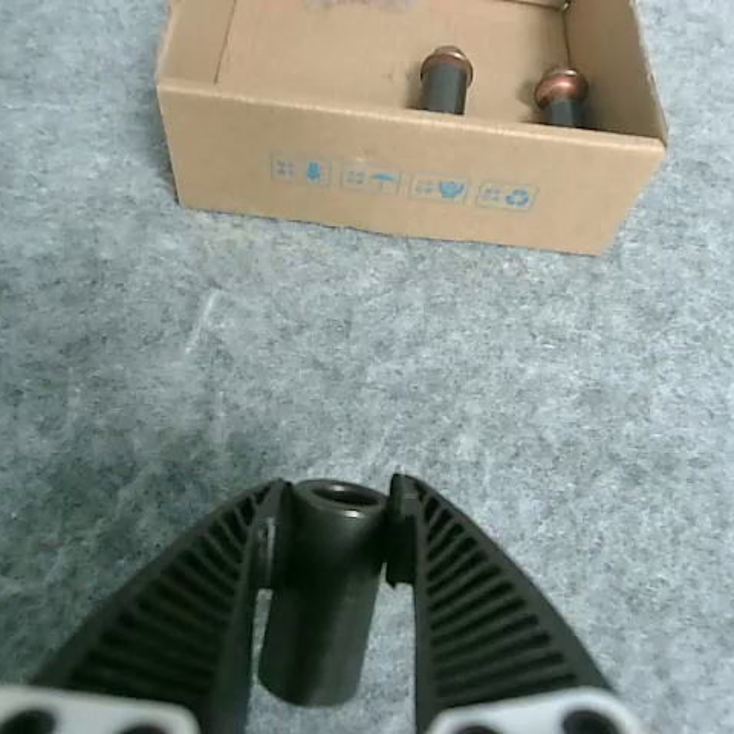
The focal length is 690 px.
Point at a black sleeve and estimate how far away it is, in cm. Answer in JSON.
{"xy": [323, 604], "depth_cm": 12.1}
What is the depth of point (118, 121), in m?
0.259
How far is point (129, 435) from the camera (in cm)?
19.6
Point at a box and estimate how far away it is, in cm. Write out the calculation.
Position in the image: (404, 190)
Edge pixels: (164, 127), (665, 127)
Apparent span = 665 - 164 = 501 px
Real span ~ 15.5 cm
Distance = focal length * real span / apparent span = 690 * 15.5 / 501 = 21.3 cm
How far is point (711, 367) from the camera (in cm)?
23.2
